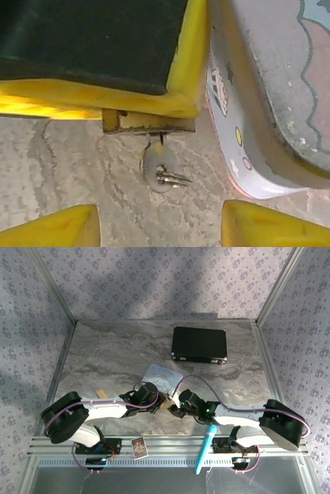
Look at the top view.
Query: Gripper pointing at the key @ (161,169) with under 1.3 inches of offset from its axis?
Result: Yes.
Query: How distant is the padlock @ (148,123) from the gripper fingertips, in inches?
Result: 1.1 inches.
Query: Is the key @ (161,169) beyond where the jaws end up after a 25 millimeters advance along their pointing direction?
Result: Yes.
